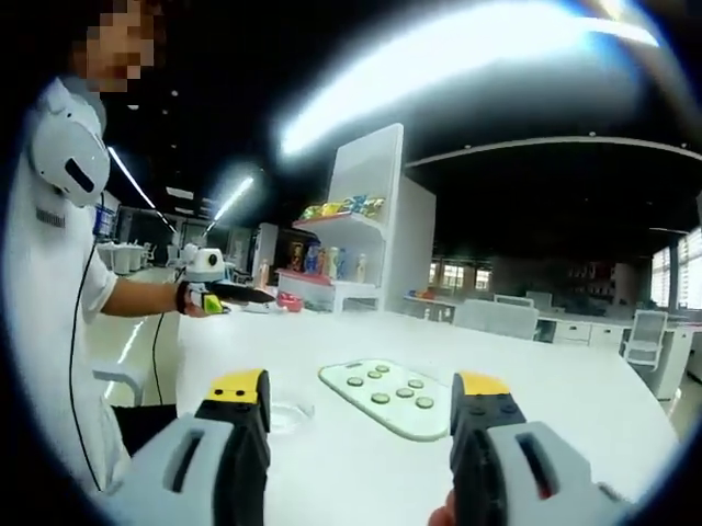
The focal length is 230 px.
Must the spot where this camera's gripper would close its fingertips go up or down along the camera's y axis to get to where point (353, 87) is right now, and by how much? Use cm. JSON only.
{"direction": "up", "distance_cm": 182.4}

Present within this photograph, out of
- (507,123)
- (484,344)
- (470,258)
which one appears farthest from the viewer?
(470,258)

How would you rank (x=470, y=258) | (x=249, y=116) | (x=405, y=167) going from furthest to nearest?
1. (x=470, y=258)
2. (x=405, y=167)
3. (x=249, y=116)

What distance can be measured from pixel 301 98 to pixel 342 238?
189.0 cm

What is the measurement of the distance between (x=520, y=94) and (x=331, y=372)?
2.756 m

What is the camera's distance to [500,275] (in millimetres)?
3667

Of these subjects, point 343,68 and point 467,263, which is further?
point 467,263

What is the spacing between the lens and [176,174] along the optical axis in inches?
149.03

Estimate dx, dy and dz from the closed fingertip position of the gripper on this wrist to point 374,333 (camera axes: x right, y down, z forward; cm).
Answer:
(3.1, 20.6, 70.7)

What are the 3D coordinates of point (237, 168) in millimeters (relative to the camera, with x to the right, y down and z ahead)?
(-2502, -1906, 3830)

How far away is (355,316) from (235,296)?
0.797 m

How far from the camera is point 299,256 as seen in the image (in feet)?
5.190

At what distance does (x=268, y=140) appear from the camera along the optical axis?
2.960 metres

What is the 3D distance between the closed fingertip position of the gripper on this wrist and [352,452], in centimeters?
19.3

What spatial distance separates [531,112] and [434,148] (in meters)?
1.476

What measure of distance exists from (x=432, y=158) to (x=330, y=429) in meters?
3.358

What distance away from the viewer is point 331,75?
1743 millimetres

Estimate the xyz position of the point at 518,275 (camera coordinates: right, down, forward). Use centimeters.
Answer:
(274.3, 21.0, 342.8)

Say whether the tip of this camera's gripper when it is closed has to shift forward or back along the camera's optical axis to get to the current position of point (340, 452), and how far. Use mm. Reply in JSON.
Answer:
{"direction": "forward", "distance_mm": 80}

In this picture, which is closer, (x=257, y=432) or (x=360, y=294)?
(x=257, y=432)

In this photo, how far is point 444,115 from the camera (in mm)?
2165

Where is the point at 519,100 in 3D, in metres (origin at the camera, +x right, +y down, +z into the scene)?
(1.625, -1.704, 1.524)

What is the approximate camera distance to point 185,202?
16.432ft

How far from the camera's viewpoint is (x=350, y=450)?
0.697 feet

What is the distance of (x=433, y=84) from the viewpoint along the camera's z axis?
1780mm

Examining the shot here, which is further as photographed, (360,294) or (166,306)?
(360,294)

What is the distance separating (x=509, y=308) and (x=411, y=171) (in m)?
3.172
